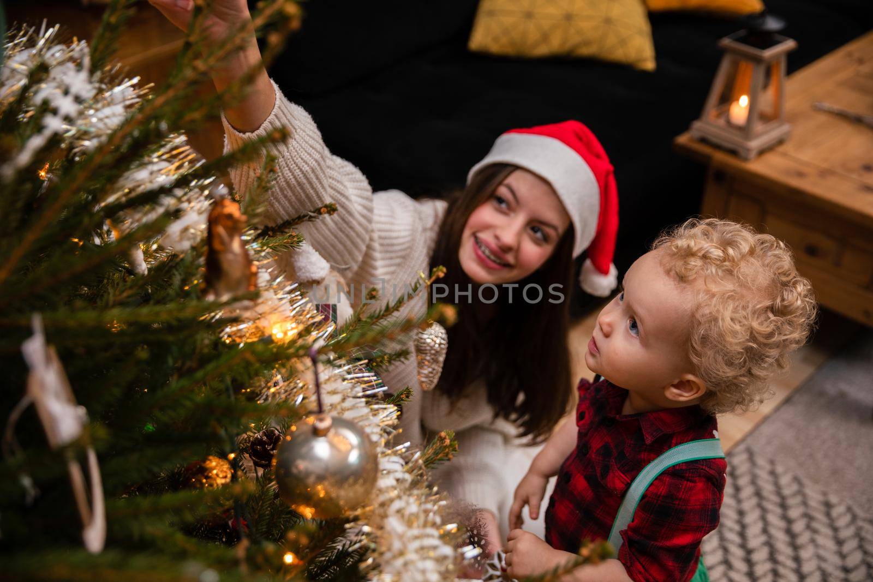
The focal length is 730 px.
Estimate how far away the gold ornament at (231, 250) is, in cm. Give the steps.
Endpoints: (227, 197), (227, 299)
Actual size: about 6.5 cm
Apparent size = 299 - 197 = 102 px
Depth = focal length * actual size / apparent size = 730 * 6.5 / 102 = 46.5 cm
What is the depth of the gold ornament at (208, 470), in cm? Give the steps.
Endpoints: (188, 471), (234, 471)
Actual size: about 4.1 cm
Apparent size = 234 - 188 = 46 px
Depth = focal length * actual size / apparent size = 730 * 4.1 / 46 = 65.1 cm
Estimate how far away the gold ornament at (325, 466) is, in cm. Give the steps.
Endpoints: (325, 413), (325, 519)
Actual size: about 7.2 cm
Apparent size = 519 - 413 = 106 px
Depth = focal length * actual size / apparent size = 730 * 7.2 / 106 = 49.6 cm
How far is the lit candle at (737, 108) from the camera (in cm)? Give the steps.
Endpoints: (743, 94), (738, 126)
Actual size: about 8.5 cm
Apparent size = sqrt((743 - 738)^2 + (126 - 94)^2) = 32 px
Depth = focal length * actual size / apparent size = 730 * 8.5 / 32 = 193.9 cm
